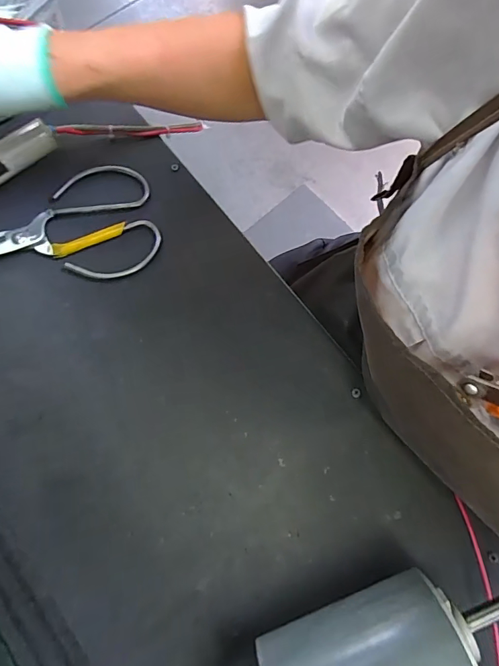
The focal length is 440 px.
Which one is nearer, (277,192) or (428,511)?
(428,511)

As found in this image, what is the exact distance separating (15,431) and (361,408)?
0.960 ft

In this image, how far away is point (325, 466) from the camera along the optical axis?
1.259 ft

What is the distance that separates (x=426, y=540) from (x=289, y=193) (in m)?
1.034

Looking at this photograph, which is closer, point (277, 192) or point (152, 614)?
point (152, 614)

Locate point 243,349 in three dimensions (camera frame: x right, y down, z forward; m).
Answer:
(-0.005, 0.013, 0.398)

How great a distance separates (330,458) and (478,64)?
303 mm

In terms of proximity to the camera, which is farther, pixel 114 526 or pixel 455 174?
pixel 114 526

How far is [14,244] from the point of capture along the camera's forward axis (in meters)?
0.393

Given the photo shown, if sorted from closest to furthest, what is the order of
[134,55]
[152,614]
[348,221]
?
1. [134,55]
2. [152,614]
3. [348,221]

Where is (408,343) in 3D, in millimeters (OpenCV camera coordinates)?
(87, 4, 241)

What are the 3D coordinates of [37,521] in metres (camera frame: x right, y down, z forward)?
(-0.166, 0.145, 0.362)

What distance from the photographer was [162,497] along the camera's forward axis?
373mm

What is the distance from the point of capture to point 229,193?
1223 millimetres

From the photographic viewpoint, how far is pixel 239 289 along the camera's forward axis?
40.2cm

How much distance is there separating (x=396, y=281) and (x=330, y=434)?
0.193 metres

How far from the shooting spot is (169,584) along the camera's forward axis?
0.364 m

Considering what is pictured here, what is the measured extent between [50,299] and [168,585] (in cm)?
25.5

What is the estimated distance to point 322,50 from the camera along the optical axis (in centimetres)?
25.9

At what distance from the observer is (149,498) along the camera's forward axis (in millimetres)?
372

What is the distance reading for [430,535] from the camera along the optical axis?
1.211ft

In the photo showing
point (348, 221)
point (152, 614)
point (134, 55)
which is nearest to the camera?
point (134, 55)

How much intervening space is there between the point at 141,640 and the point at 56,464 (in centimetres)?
14.5
